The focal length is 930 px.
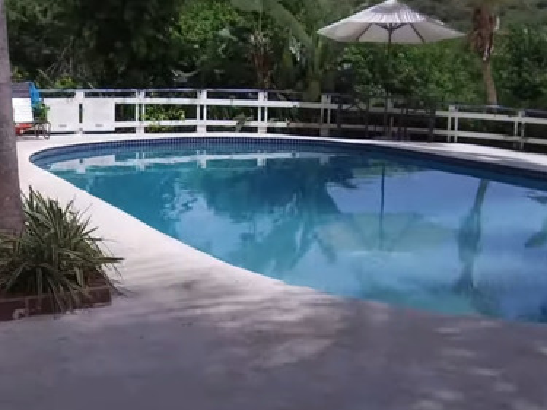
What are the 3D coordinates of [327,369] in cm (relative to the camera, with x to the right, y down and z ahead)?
(27, 82, 465)

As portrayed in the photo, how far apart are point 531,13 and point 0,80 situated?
3916cm

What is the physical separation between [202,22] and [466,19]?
23.7 m

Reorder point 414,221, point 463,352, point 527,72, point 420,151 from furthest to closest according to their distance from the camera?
point 527,72 > point 420,151 > point 414,221 > point 463,352

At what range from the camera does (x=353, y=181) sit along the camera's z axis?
14.3 m

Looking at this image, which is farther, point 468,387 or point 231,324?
point 231,324

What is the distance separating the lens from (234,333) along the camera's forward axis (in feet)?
17.1

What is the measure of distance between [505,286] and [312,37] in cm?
1051

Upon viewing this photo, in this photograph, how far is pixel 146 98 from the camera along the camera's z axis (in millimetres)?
17613

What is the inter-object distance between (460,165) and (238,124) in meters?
4.76

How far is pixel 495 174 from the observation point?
14471mm

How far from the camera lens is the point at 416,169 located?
1526 cm

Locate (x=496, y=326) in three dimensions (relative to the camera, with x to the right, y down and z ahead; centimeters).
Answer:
(129, 70, 550)

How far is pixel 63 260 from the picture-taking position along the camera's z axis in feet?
18.5

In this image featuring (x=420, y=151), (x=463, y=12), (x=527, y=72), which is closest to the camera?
(x=420, y=151)

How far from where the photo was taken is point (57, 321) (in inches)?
209

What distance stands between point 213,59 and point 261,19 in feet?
4.14

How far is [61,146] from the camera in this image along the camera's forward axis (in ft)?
49.9

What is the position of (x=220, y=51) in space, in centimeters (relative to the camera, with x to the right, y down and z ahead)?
(-106, -307, 1874)

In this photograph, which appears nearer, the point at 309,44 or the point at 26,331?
the point at 26,331

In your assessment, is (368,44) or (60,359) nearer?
(60,359)

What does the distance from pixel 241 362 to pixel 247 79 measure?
47.8ft

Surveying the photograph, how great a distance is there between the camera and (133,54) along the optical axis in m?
18.5
